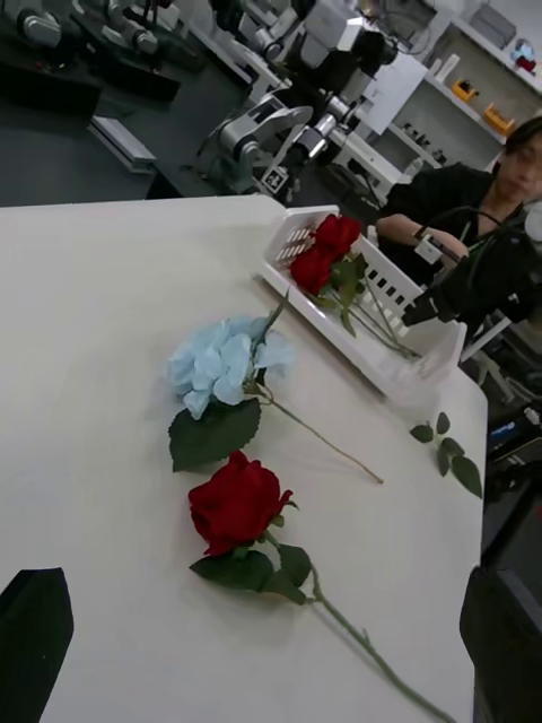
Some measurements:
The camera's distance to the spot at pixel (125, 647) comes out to 291 mm.
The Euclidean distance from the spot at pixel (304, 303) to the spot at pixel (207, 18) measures 6629 mm.
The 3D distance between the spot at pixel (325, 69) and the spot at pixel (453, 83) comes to 3665 mm.
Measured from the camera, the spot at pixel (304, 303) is 717 mm away.
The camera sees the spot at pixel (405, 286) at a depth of 885 mm.
